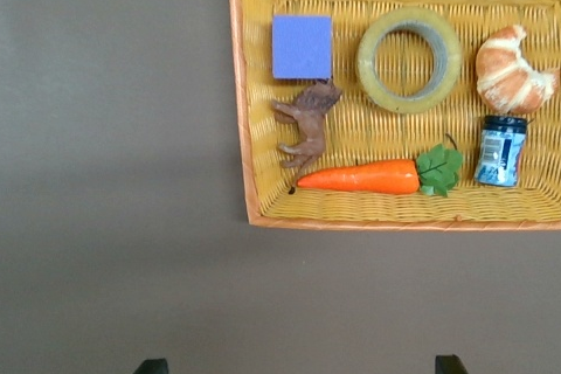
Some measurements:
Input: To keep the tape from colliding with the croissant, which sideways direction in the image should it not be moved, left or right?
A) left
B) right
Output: B
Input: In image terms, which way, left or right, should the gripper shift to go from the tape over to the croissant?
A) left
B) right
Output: B
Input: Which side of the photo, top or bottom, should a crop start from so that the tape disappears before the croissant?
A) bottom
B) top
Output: B
